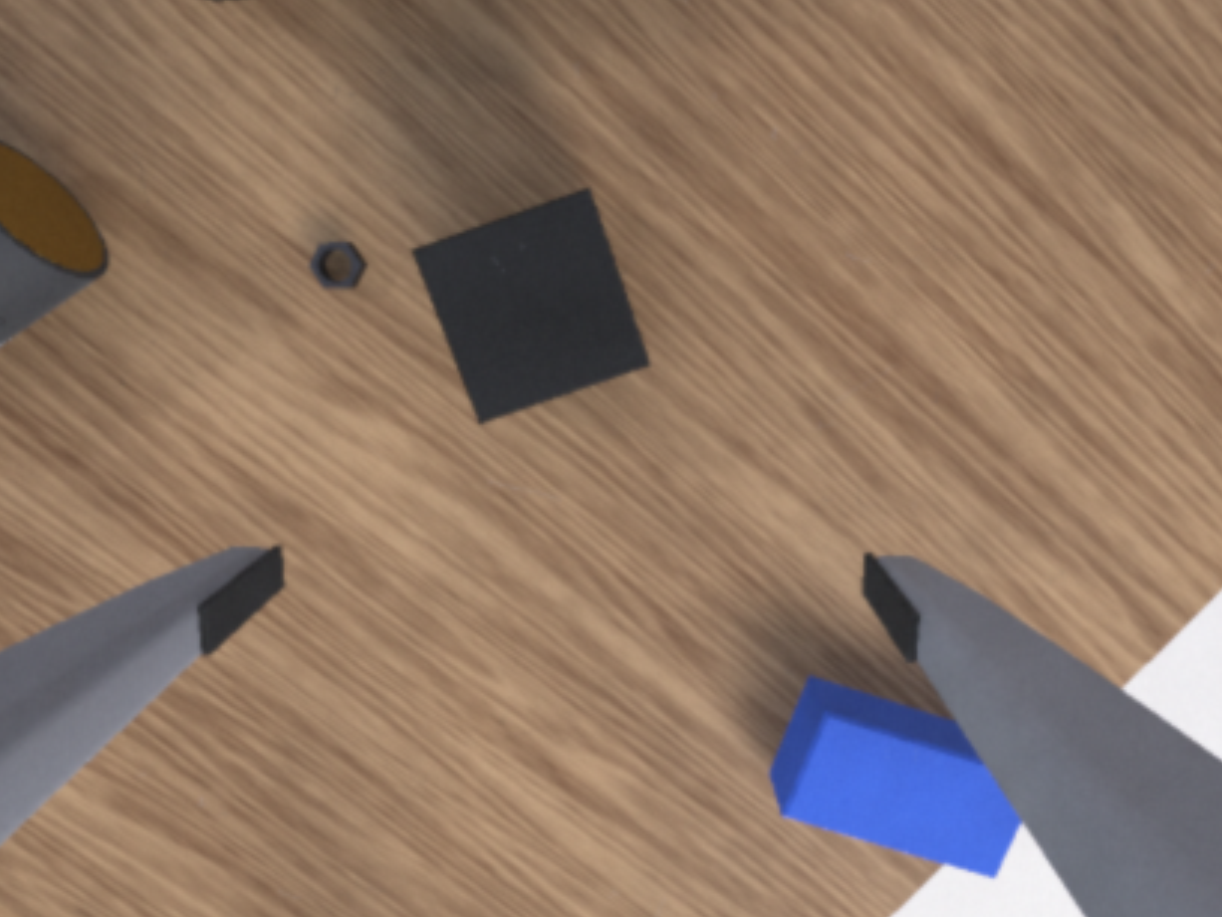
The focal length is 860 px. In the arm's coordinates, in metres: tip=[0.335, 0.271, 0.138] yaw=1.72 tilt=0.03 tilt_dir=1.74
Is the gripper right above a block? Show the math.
Block: pixel (533, 306)
Going straight down, the gripper lands at: (587, 476)
Gap right in the image ~ -0.008 m
Gap up in the image ~ 0.041 m
Image right, in the arm's axes = (cos(yaw), sin(yaw)) = (cos(1.72), sin(1.72)) = (-0.149, 0.989)
Image up, in the arm's axes = (-sin(yaw), cos(yaw)) = (-0.989, -0.149)
Move = gap right * image right + gap up * image up = -0.008 * (-0.149, 0.989) + 0.041 * (-0.989, -0.149) = (-0.039, -0.014) m
New position = tip + move = (0.335, 0.271) + (-0.039, -0.014) = (0.296, 0.257) m
Length of the move = sqrt((-0.039)**2 + (-0.014)**2) = 0.041 m
Lined up (within 0.02 m)? 0.041 >= 0.02, so no
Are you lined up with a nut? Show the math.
Nut: pixel (324, 273)
Going straight down, the gripper lands at: (587, 476)
Gap right in the image ~ -0.056 m
Gap up in the image ~ 0.046 m
Image right, in the arm's axes = (cos(yaw), sin(yaw)) = (cos(1.72), sin(1.72)) = (-0.149, 0.989)
Image up, in the arm's axes = (-sin(yaw), cos(yaw)) = (-0.989, -0.149)
Move = gap right * image right + gap up * image up = -0.056 * (-0.149, 0.989) + 0.046 * (-0.989, -0.149) = (-0.037, -0.062) m
New position = tip + move = (0.335, 0.271) + (-0.037, -0.062) = (0.298, 0.209) m
Length of the move = sqrt((-0.037)**2 + (-0.062)**2) = 0.072 m
Lined up (within 0.02 m)? 0.072 >= 0.02, so no
